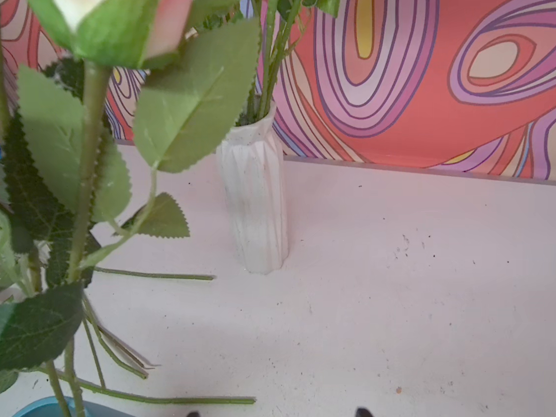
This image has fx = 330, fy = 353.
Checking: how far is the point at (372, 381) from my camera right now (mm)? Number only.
401

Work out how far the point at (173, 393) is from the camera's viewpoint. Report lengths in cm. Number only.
41

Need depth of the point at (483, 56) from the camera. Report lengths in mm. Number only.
533

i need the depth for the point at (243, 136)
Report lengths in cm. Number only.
36

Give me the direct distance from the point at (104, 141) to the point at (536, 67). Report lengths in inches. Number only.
25

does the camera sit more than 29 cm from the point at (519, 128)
Yes.

